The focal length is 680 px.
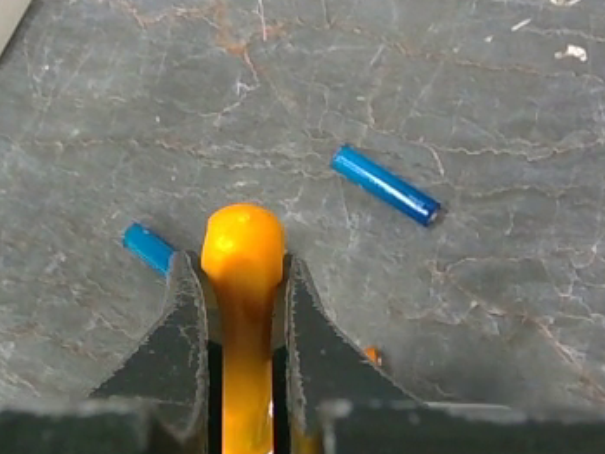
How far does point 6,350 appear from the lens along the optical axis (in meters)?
0.270

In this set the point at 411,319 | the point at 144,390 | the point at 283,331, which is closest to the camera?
the point at 144,390

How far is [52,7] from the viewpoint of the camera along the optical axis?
1.044ft

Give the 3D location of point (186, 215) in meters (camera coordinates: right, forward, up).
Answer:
(-0.047, 0.269, 0.005)

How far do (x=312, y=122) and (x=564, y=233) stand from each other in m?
0.101

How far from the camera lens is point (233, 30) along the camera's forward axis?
290mm

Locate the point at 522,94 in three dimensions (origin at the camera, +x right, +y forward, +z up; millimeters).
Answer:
(81, 253, 49)

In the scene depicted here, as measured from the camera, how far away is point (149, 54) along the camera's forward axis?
0.297 m

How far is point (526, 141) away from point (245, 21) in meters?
0.128

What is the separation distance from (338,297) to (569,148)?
9.7 cm

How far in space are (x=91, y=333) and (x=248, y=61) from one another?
129mm

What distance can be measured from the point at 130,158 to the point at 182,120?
27 mm

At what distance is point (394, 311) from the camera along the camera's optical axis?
0.789ft

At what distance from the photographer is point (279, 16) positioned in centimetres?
28.7

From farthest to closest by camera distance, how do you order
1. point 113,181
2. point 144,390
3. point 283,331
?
point 113,181 > point 283,331 > point 144,390

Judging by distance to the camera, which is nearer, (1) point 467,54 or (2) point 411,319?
(2) point 411,319

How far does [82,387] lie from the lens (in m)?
0.258

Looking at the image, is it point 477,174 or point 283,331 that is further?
point 477,174

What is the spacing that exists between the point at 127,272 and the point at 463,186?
133 millimetres

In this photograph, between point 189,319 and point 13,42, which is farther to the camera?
point 13,42

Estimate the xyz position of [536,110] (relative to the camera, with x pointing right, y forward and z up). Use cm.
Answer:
(8.5, 25.0, 4.3)

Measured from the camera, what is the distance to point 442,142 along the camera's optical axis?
0.834ft

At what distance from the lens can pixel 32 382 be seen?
0.864ft
